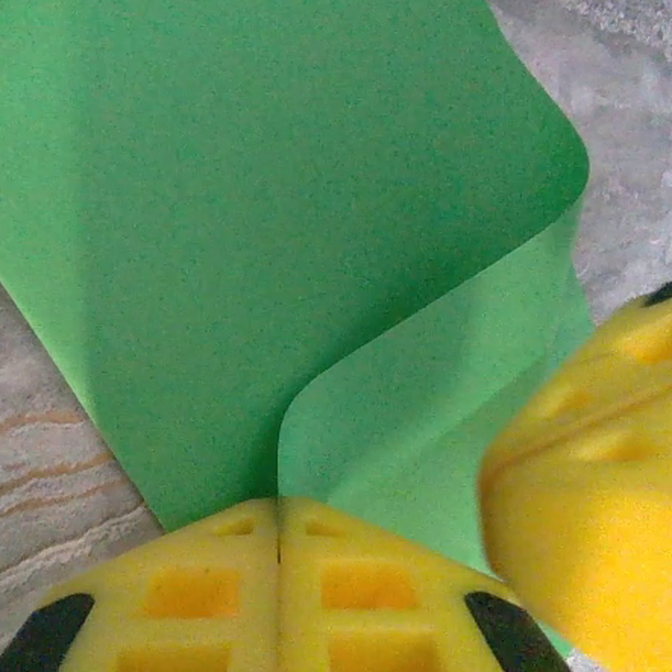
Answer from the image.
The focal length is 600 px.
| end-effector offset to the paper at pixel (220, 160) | Left by 0.3 inches; up by 2.1 inches; forward by 0.8 inches |
